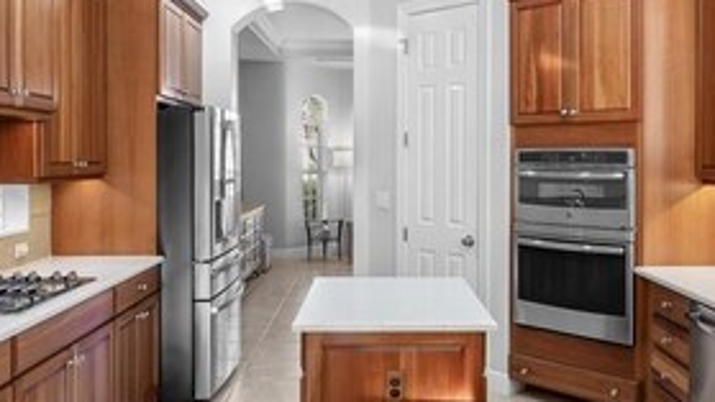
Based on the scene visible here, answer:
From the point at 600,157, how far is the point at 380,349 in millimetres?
1851

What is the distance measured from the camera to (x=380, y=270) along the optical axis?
484 cm

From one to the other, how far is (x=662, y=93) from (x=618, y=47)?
341 mm

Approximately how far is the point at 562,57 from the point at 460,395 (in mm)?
2152

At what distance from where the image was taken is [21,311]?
2616 mm

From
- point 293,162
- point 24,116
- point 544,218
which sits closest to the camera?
point 24,116

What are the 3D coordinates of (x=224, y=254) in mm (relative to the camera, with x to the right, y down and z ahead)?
(-824, 330, 4196)

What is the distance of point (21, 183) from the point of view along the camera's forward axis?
3.25m

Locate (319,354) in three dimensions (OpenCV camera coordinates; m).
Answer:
(-0.13, 0.55, 2.39)

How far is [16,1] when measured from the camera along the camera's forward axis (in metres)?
2.90

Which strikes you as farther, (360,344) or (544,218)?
(544,218)

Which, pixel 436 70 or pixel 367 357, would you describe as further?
pixel 436 70

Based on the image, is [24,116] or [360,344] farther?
[24,116]

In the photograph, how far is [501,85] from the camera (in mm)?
4000

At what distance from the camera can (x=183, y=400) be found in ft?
13.2

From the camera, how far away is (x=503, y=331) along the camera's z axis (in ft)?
13.5

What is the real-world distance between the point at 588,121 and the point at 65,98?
282cm

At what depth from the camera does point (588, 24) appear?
3.53m

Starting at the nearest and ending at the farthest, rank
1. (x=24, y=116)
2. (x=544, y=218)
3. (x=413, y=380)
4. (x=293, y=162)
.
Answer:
(x=413, y=380), (x=24, y=116), (x=544, y=218), (x=293, y=162)

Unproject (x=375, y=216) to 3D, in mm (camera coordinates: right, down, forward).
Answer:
(153, 104, 4841)

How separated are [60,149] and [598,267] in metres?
2.93

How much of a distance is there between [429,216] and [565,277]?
1068 millimetres

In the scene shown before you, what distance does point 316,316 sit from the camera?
246cm
